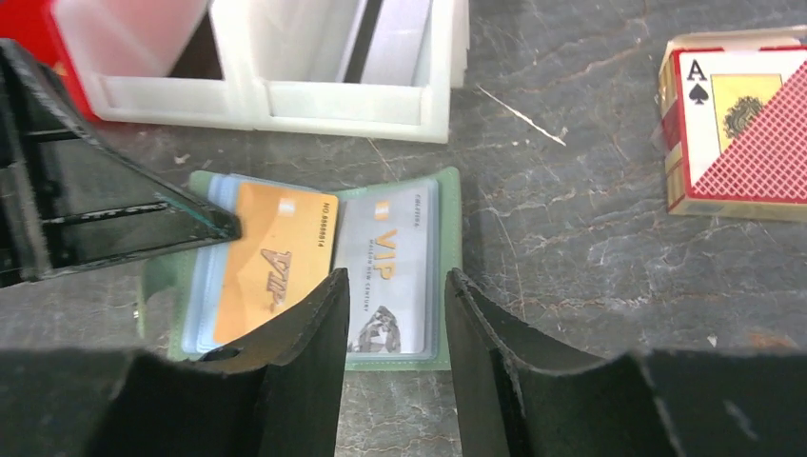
Pretend the robot grabs the grey VIP card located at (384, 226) and brings it to the sage-green card holder located at (169, 268). Does the gripper carry it left or right in the frame?
Options: left | right
left

Which way along the left-right axis of the frame is the hand from the white bin located at (281, 37)?
Options: right | left
right

So if the arm pushes the gripper 2 centimetres forward, do the fingertips end up past the sage-green card holder located at (169, 268) or not?
Options: No | Yes
No

Looking from the white bin located at (281, 37) in the image, is the grey VIP card up or down?
Options: up | down
down

Hey, in this wrist-cam shot, is the white bin located at (281, 37) down or up from the sage-green card holder located at (169, 268)?
Options: down | up
up

